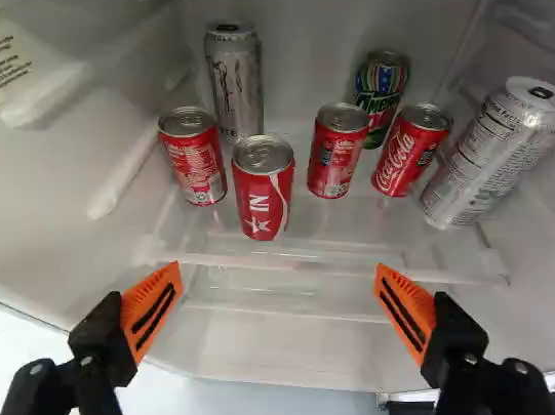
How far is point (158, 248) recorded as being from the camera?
0.273 metres

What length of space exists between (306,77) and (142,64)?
22.9cm

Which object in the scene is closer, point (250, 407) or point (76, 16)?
point (76, 16)

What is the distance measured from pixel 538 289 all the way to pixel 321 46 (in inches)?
14.77

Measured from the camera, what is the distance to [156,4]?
0.263m

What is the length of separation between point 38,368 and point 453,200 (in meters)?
0.337

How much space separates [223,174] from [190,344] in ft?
1.147

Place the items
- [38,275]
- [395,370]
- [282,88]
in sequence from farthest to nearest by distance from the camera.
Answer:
1. [395,370]
2. [282,88]
3. [38,275]

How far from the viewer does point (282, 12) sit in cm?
32.6

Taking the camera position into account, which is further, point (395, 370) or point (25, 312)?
point (395, 370)

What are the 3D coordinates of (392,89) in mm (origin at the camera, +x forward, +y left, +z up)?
(314, -146, 149)

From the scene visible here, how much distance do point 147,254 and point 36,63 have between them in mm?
183

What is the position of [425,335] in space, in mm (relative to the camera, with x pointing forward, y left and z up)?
(117, -73, -63)

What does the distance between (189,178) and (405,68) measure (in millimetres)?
295

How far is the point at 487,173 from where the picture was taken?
0.222 m

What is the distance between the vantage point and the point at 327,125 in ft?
0.833

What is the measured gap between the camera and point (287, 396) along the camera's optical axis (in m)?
0.483

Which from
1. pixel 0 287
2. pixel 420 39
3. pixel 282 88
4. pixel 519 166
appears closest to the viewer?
pixel 0 287

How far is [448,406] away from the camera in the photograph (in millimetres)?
83

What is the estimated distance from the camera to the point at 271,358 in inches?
20.38

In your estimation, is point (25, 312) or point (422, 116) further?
point (422, 116)

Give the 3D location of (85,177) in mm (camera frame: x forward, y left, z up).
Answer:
(190, 150, 23)

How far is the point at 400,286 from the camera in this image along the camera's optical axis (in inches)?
5.72
